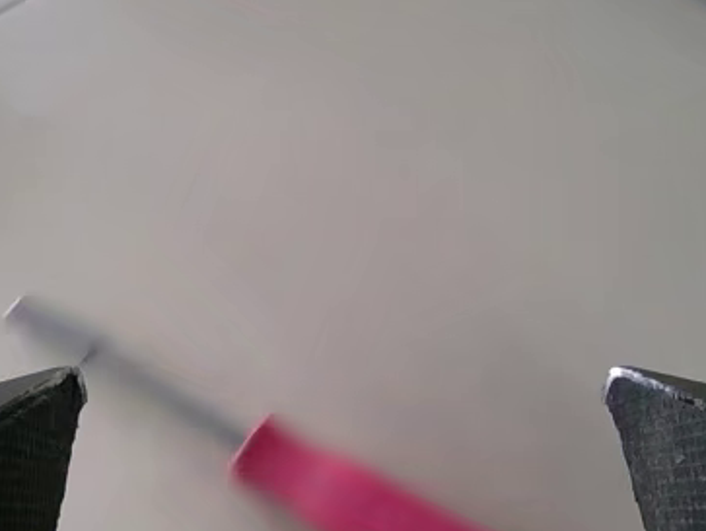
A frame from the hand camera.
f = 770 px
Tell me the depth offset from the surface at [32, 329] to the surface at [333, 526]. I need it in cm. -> -4.2 centimetres
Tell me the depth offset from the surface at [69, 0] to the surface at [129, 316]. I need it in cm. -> -8.9 centimetres
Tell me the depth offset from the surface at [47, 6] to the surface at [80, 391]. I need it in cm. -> -20.9 centimetres
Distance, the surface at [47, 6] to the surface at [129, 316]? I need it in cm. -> 15.7 centimetres
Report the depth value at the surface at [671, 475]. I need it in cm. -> 9.0 centimetres
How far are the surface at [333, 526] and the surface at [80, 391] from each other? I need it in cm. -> 9.5 centimetres
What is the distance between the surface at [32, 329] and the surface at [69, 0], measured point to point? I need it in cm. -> 15.5 centimetres
